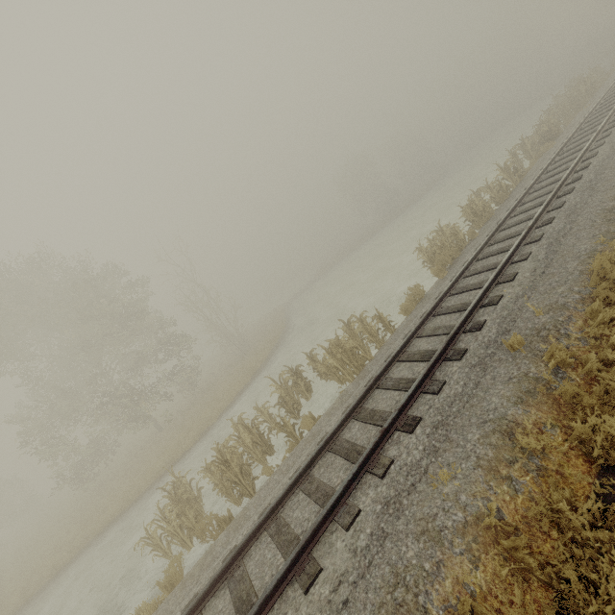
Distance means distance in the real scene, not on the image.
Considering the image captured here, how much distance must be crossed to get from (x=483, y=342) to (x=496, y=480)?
3.09 meters

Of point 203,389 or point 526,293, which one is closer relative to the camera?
point 526,293

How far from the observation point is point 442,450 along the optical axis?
520 cm

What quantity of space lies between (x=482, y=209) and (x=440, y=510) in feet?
46.4

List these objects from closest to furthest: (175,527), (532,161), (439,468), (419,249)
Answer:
(439,468) → (175,527) → (419,249) → (532,161)

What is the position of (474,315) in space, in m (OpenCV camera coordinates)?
(4.13, 0.20, 7.62)

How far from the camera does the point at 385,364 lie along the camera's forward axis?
8.19 metres

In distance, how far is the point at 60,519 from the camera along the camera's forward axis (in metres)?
23.1

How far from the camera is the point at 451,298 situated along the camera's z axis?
945cm

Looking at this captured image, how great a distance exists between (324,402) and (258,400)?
6533 millimetres

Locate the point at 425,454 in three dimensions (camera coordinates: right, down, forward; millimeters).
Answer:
(2022, 2517, 5281)

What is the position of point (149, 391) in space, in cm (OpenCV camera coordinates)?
(-1161, 617, 2258)

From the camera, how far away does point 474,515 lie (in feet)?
13.5

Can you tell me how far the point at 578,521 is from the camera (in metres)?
3.51

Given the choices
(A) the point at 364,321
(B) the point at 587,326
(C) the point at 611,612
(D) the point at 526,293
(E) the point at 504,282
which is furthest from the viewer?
(A) the point at 364,321

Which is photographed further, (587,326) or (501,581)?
(587,326)

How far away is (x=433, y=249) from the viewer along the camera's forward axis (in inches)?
524

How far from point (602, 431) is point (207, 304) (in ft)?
97.0

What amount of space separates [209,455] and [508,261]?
14892 millimetres

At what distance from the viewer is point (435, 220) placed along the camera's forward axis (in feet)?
87.1

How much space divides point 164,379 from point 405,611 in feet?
78.8

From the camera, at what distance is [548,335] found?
5785mm

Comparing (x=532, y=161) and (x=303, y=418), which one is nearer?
(x=303, y=418)
